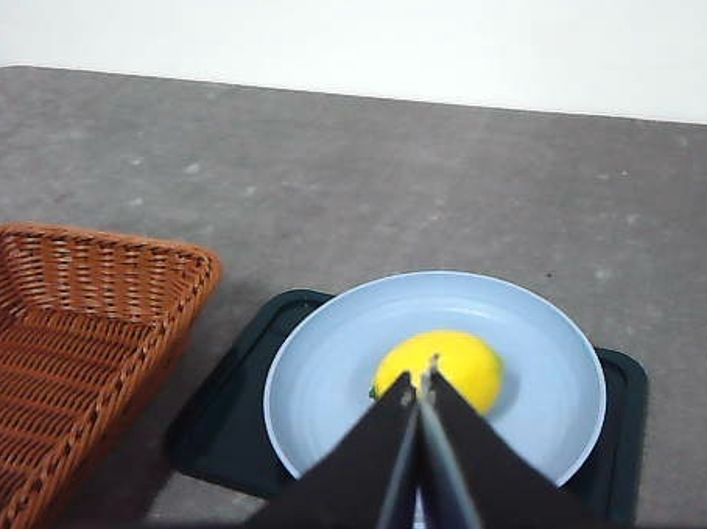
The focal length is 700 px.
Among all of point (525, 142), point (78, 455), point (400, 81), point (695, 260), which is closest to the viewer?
point (78, 455)

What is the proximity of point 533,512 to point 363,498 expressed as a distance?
0.020 m

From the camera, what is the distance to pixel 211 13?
0.848 metres

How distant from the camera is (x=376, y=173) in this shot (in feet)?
2.228

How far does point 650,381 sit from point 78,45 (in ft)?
2.729

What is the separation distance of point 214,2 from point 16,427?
22.13 inches

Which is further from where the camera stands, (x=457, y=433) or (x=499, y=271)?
(x=499, y=271)

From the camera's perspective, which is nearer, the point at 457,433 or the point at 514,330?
the point at 457,433

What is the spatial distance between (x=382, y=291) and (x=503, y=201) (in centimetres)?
19.2

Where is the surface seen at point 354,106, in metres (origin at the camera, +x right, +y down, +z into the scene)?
(0.001, -0.182, 0.809)

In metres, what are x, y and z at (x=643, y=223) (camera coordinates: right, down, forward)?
(0.244, -0.035, 0.572)

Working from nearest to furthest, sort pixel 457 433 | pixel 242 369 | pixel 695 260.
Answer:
pixel 457 433 → pixel 242 369 → pixel 695 260

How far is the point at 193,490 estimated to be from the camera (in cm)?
40.9

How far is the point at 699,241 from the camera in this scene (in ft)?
1.781

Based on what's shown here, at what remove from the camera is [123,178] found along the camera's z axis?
71.4 centimetres

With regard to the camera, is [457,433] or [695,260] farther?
[695,260]

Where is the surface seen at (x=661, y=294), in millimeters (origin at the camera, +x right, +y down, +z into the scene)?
(225, 22, 498)

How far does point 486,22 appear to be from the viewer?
28.67 inches

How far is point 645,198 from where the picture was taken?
0.600 m

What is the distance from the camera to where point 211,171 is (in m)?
0.711

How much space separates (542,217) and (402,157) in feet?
0.558

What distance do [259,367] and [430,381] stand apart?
1.190 feet

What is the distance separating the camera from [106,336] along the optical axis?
508 millimetres
